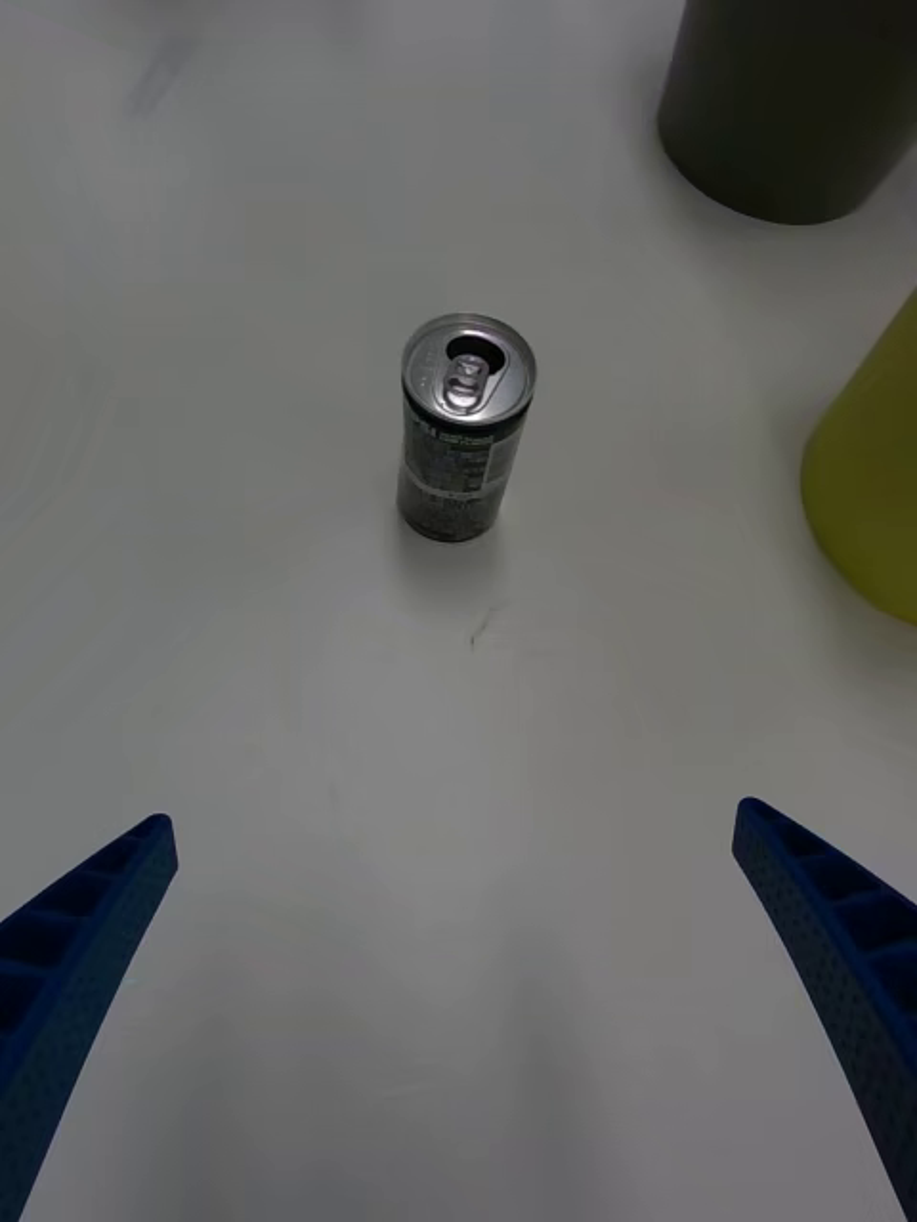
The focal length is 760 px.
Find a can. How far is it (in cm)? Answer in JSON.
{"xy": [465, 432], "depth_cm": 28.0}
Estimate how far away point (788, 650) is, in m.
0.37
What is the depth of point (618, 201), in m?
0.47
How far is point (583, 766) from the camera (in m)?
0.34
